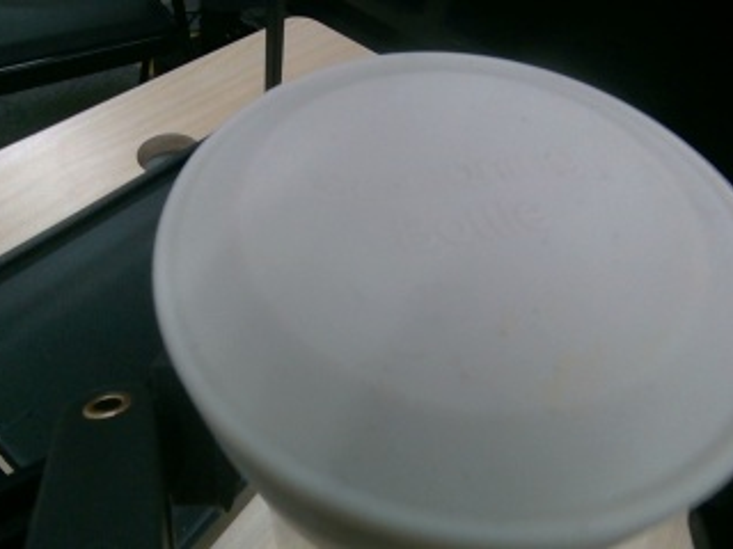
> how about the tray seen at (x=24, y=309), is it farther than 60 cm from the camera
1) Yes
2) No
2
> Determine whether point (x=88, y=440) is located at a distance greater than 10 cm from the camera.
1) Yes
2) No
2
> For point (x=33, y=316) and point (x=12, y=124), which is farther from the camera?
1) point (x=33, y=316)
2) point (x=12, y=124)
2
> what depth is point (x=44, y=433) at
1) 53 cm
2) 25 cm
3) 12 cm
4) 111 cm
2
> What's the distance from my viewpoint to point (x=108, y=428)?
1) 2 cm
2) 3 cm
3) 7 cm
4) 5 cm
3
> distance camera point (x=79, y=97)
1) 146 cm
2) 78 cm
1
> From this vantage point, how far off is point (x=33, y=76)?
1) 92 cm
2) 46 cm
1
> Can you measure the tray seen at (x=24, y=309) to point (x=108, y=428)?
1) 27 cm
2) 42 cm
1
